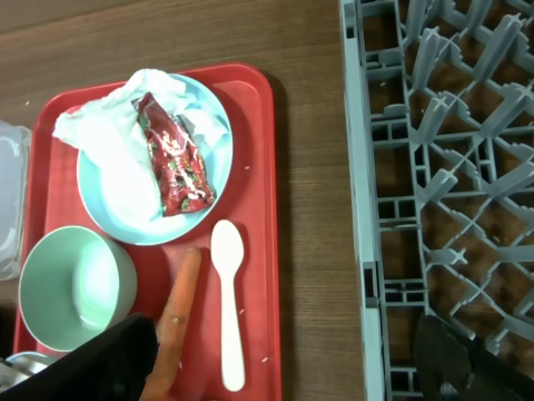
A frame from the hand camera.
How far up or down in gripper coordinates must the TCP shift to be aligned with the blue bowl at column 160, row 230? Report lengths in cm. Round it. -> down by 11
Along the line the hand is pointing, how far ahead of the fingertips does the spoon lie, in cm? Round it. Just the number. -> 23
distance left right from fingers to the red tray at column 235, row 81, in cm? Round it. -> left by 5
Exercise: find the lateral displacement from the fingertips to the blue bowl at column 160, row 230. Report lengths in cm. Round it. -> left by 13
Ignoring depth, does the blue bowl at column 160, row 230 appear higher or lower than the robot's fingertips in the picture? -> higher
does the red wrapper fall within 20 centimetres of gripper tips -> no
